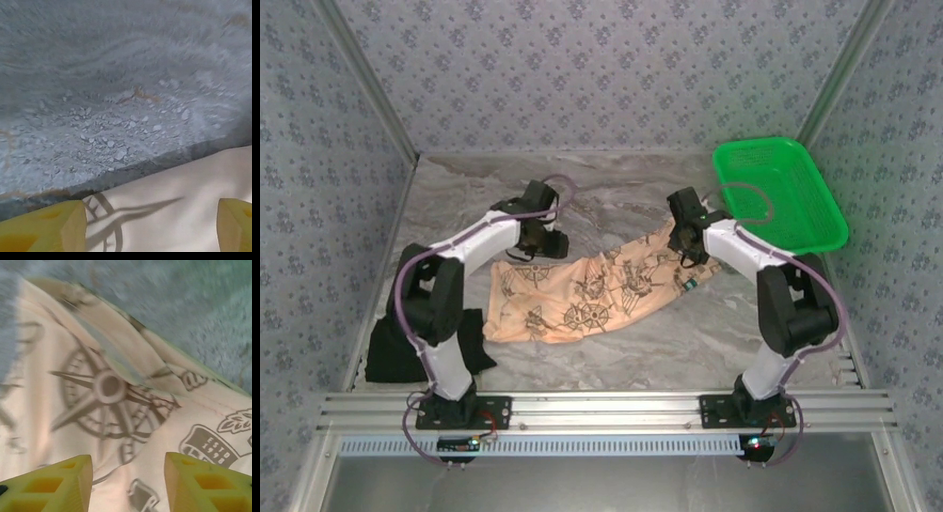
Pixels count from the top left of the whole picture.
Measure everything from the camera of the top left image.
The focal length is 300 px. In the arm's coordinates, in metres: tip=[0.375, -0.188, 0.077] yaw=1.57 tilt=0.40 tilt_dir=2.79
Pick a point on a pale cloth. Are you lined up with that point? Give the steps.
Pale cloth: pixel (217, 187)
Where the gripper would land: (134, 166)
Offset right in the image ~ 0.042 m
Offset up in the image ~ -0.011 m
Image right, in the arm's axes = (cos(yaw), sin(yaw)) = (cos(1.57), sin(1.57)) = (0.001, 1.000)
Image up, in the arm's axes = (-sin(yaw), cos(yaw)) = (-1.000, 0.001)
Move = offset right * image right + offset up * image up = 0.042 * (0.001, 1.000) + (-0.011) * (-1.000, 0.001) = (0.011, 0.042) m
Goal = tip + move = (0.375, -0.188) + (0.011, 0.042) = (0.386, -0.146) m
Length of the move = sqrt(0.011**2 + 0.042**2) = 0.043 m
Lined up (within 0.02 m)? 0.043 >= 0.02, so no
